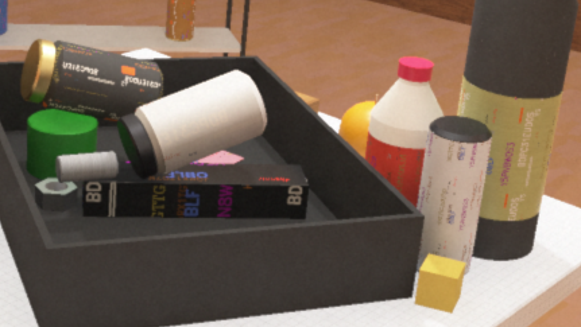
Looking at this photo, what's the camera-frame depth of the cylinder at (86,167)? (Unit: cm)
105.9 centimeters
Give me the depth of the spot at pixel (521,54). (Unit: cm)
101.1 centimeters
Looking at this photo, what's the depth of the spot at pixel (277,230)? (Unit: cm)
93.4 centimeters
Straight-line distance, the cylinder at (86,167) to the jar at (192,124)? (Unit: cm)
9.7 centimeters
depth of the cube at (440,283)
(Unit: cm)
98.6 centimeters
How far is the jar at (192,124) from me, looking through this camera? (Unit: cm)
105.9 centimeters
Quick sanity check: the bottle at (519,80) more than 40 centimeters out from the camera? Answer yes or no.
yes
